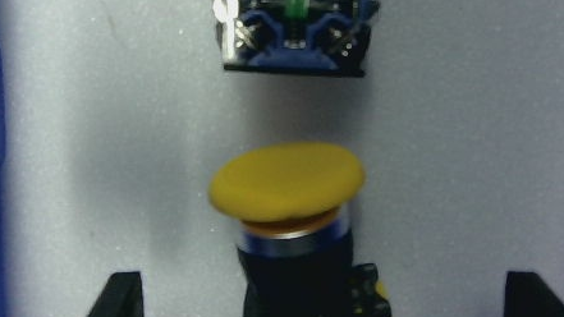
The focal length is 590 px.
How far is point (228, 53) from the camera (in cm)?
13.3
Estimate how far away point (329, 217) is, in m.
0.14
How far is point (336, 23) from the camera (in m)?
0.13
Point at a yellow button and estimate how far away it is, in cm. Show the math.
Position in the image: (301, 178)
Endpoints: (210, 193), (362, 170)
Size in pixels = sqrt((362 - 210)**2 + (193 - 170)**2) = 154 px
True size ~ 4.1 cm
Depth = focal length * true size / size in pixels = 590 * 4.1 / 154 = 15.7 cm
